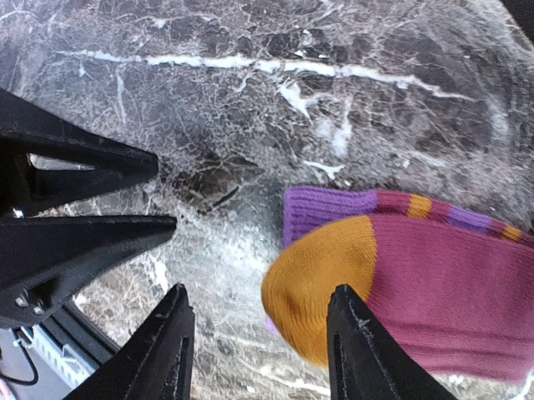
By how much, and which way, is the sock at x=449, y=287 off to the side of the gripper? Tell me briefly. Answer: Probably 8.3 cm right.
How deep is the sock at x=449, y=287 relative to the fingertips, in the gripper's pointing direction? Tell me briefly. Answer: The sock at x=449, y=287: 1.5 cm.
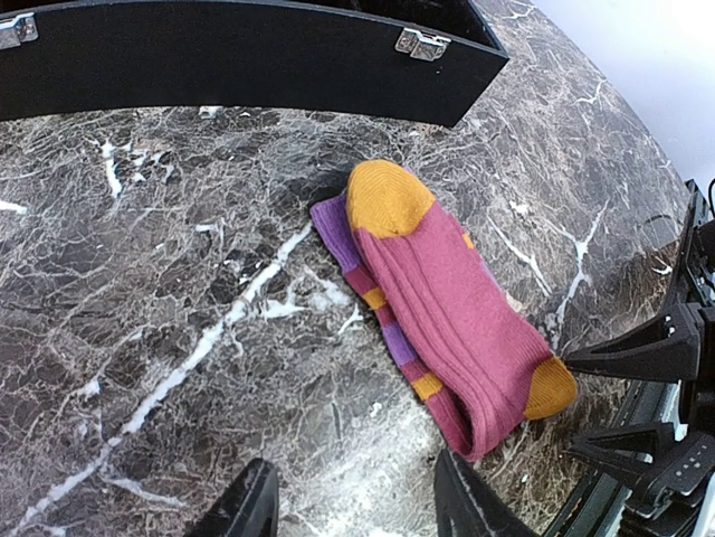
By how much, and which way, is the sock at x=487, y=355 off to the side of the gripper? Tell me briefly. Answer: Probably 7.1 cm right.
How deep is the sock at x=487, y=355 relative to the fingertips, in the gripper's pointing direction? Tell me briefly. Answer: The sock at x=487, y=355: 9.3 cm.
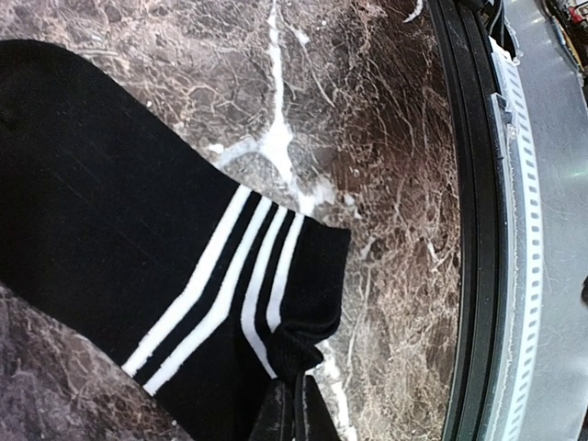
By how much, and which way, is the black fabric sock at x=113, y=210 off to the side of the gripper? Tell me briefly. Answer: Probably 5.8 cm left.
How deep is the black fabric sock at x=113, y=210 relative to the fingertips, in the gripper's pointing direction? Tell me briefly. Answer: The black fabric sock at x=113, y=210: 2.3 cm.
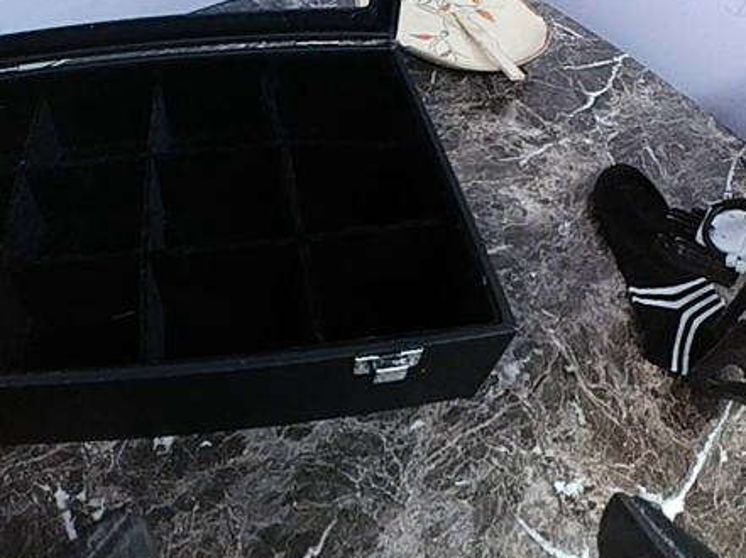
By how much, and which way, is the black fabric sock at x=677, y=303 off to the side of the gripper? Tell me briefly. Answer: Probably 22.4 cm right.
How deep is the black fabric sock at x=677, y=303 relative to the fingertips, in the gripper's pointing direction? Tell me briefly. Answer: The black fabric sock at x=677, y=303: 26.3 cm.
